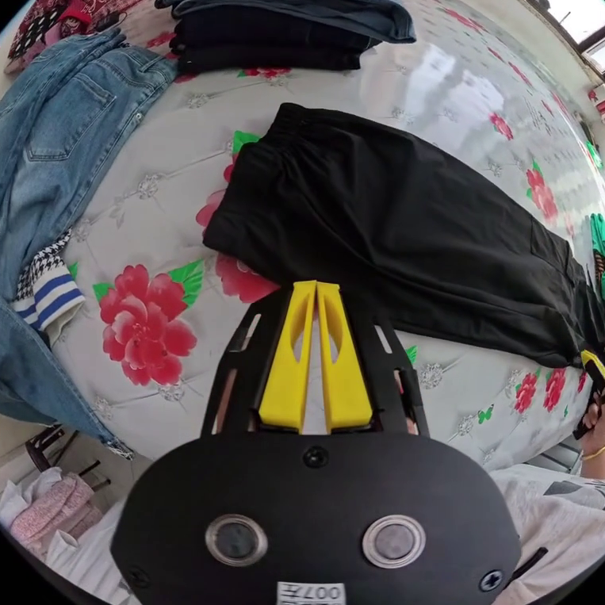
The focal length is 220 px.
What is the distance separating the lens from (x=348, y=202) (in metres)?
0.208

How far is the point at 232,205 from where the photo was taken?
0.668 feet

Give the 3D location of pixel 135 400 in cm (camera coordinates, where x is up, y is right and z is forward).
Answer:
(-11.7, -19.7, 20.8)

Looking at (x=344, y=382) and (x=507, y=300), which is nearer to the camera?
(x=344, y=382)

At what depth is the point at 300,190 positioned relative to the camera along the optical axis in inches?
8.00

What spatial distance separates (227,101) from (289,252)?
238mm

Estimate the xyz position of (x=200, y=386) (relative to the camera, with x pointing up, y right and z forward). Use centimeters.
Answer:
(-9.0, -10.9, 21.6)

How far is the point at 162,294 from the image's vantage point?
213mm

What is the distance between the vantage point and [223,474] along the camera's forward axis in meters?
0.045

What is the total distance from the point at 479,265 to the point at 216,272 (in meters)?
0.313

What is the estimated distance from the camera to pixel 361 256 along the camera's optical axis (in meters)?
0.213

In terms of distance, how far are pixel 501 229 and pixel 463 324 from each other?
16.8 cm

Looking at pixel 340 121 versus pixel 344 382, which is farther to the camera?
pixel 340 121

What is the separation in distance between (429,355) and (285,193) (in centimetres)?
23.9

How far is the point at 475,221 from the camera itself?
0.232 metres

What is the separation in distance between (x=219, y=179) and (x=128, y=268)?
0.144m

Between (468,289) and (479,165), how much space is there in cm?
22.2

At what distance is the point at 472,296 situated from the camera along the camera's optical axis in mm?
229

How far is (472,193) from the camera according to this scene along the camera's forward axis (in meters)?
0.233

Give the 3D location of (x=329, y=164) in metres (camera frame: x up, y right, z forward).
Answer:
(0.144, 0.026, 0.205)

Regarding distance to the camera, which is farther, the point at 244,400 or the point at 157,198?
the point at 157,198
